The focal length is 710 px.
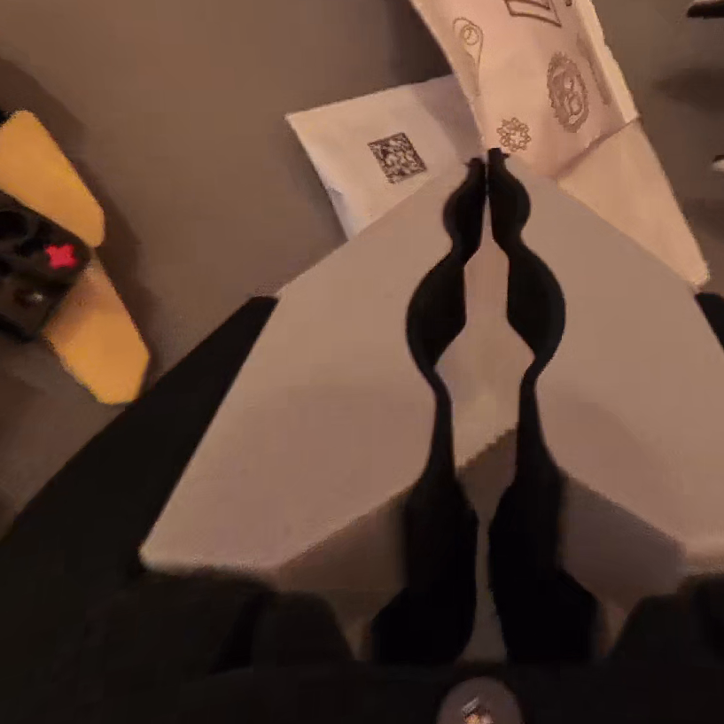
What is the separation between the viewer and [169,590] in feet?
0.232

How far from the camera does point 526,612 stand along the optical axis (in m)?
0.172

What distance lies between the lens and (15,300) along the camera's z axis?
0.121 meters

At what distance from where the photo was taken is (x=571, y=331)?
8.7 cm

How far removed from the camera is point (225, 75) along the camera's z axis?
15.4 centimetres

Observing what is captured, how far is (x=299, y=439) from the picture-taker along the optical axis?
0.081 m

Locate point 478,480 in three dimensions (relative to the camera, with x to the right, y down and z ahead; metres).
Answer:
(0.029, 0.026, 0.174)

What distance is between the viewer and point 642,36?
21.8 cm

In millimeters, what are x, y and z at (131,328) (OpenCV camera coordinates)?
(-39, -8, 136)

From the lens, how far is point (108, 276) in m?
0.136

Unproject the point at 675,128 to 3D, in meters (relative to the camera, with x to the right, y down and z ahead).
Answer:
(0.108, -0.080, 0.221)

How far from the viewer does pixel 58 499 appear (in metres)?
0.080
